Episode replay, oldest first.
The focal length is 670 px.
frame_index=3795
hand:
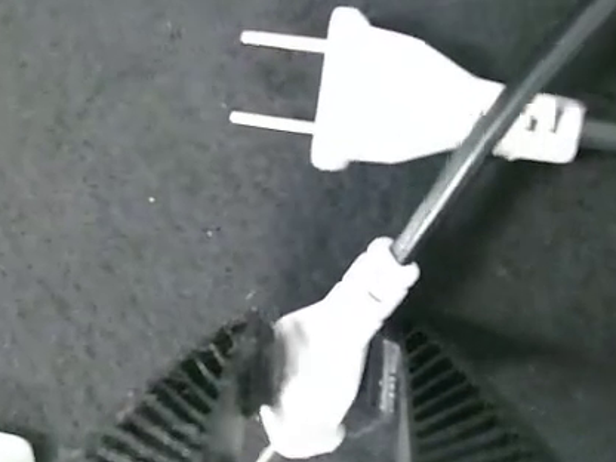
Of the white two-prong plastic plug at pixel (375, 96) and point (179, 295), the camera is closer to the white two-prong plastic plug at pixel (375, 96).
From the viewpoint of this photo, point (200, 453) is 9 centimetres away.
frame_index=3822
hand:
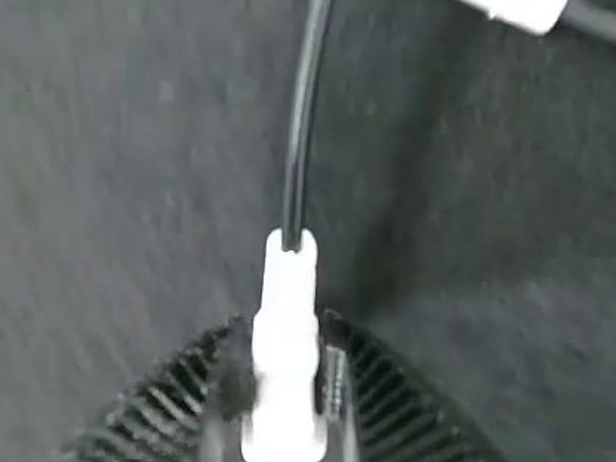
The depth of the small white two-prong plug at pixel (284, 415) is 12 centimetres.
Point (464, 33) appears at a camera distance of 11 centimetres.
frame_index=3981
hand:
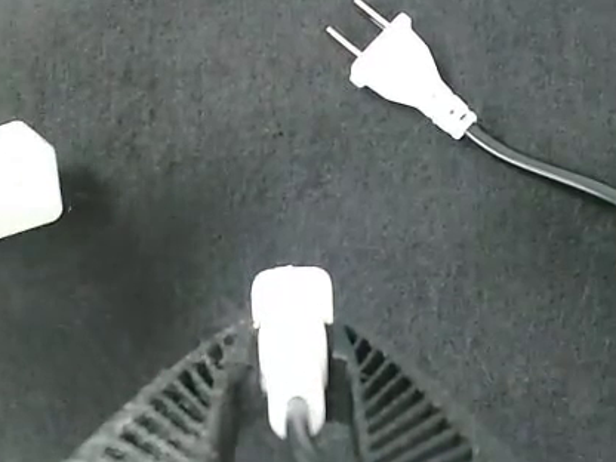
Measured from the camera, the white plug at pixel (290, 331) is 12 centimetres away.
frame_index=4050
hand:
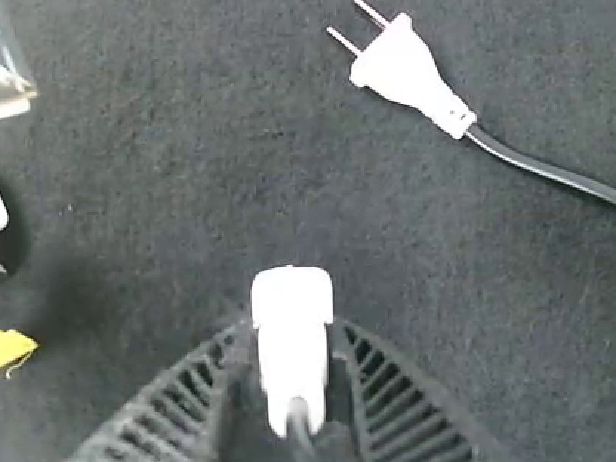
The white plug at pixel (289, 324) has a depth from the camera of 13 centimetres.
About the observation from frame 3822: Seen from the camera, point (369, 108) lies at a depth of 11 centimetres.
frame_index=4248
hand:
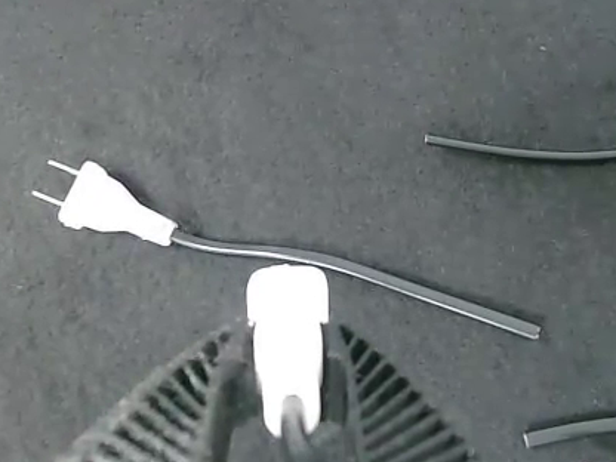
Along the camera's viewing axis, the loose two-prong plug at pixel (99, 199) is 25 centimetres out.
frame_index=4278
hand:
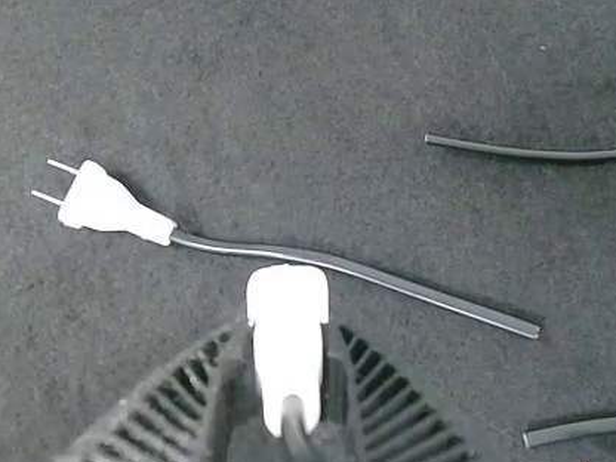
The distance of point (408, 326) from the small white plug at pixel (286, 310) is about 9 centimetres.
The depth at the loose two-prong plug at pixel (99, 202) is 25 centimetres.
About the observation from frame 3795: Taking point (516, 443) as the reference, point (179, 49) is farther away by 3 centimetres.
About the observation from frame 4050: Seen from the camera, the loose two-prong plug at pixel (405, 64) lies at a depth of 21 centimetres.
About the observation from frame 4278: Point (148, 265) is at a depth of 24 centimetres.
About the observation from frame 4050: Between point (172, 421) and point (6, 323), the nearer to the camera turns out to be point (172, 421).
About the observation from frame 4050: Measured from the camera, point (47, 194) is 24 centimetres away.
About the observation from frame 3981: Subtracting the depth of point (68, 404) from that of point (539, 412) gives -4 centimetres.
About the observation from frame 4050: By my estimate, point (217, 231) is 22 centimetres from the camera.
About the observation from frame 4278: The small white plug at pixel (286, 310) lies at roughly 13 centimetres from the camera.
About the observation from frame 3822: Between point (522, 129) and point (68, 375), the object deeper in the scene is point (68, 375).
